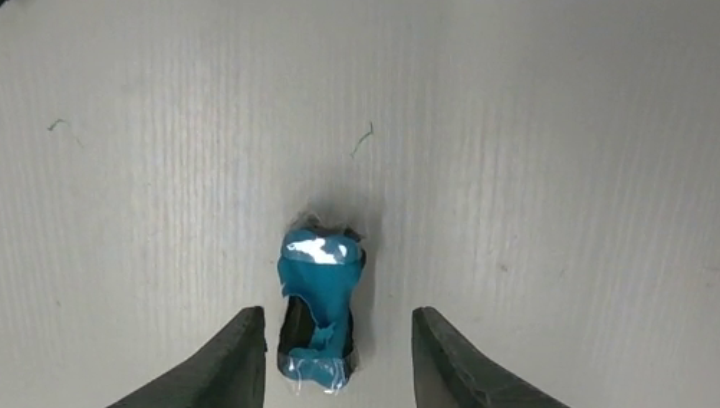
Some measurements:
Question: Work out how far pixel [237, 105] is from the camera's viewpoint.
Answer: 269 mm

Question: How far apart are pixel [245, 223] and pixel [360, 175] in real space, point to point?
Answer: 57 mm

Question: what depth is pixel [398, 124] at
Answer: 266 mm

Question: From this vantage point, how far off is pixel [74, 86]?
Answer: 271 mm

Question: how far away is pixel [335, 85] from the camera in this shot
Answer: 264 mm

Question: What is the distance between the camera and pixel [360, 175]?
Answer: 274 mm

Question: depth of pixel [554, 289]
Answer: 282 mm

Question: Tell me the distance between pixel [554, 289] and pixel [237, 105].
Answer: 162 mm

